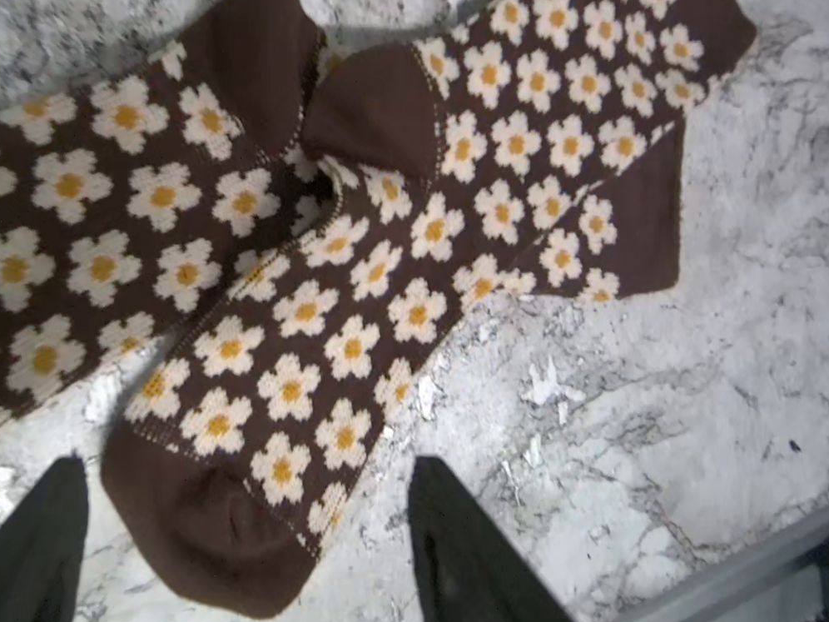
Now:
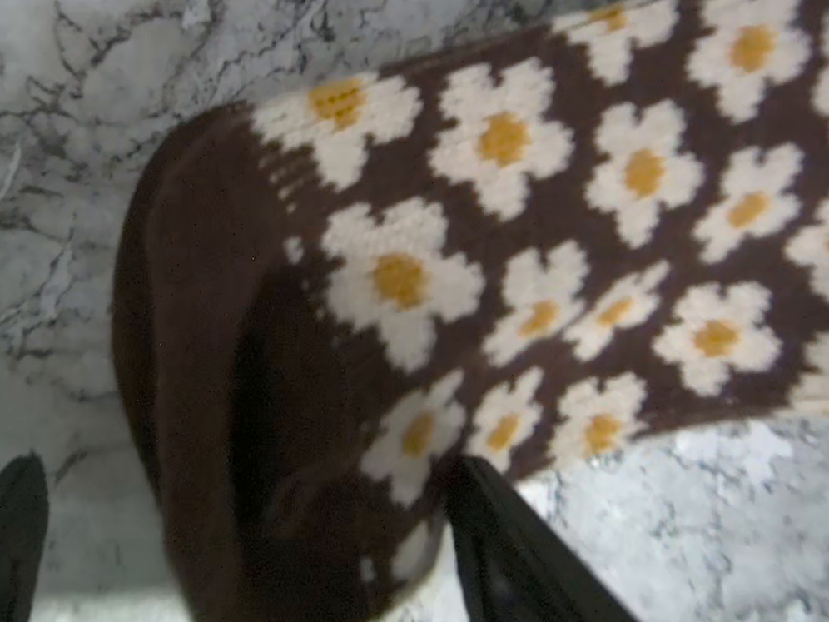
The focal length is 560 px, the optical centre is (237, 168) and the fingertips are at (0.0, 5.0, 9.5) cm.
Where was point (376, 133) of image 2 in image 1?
out of view
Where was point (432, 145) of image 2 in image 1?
out of view
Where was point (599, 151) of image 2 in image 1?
[37, 179]
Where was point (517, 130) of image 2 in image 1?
out of view
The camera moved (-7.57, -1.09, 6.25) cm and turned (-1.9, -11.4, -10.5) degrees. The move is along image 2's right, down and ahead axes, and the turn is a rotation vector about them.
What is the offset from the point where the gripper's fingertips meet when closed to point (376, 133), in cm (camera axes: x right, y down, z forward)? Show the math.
In image 1: out of view, so can't triangulate
Depth ≈ 8.8 cm
Right of the camera = (x - centre x) * depth / focal length = (376 - 237) * 8.8 / 560 = 2.2 cm
Down from the camera = (y - centre y) * depth / focal length = (133 - 168) * 8.8 / 560 = -0.6 cm
Offset = (right, down, depth) - fingertips = (2.2, -0.6, 8.8) - (0.0, 5.0, 9.5) = (2.2, -5.6, -0.7) cm
Would closing now pinch that exact spot? no
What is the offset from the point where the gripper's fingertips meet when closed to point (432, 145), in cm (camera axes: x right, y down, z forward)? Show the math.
In image 1: out of view, so can't triangulate
Depth ≈ 8.9 cm
Right of the camera = (x - centre x) * depth / focal length = (432 - 237) * 8.9 / 560 = 3.1 cm
Down from the camera = (y - centre y) * depth / focal length = (145 - 168) * 8.9 / 560 = -0.4 cm
Offset = (right, down, depth) - fingertips = (3.1, -0.4, 8.9) - (0.0, 5.0, 9.5) = (3.1, -5.4, -0.6) cm
Would closing now pinch that exact spot? no
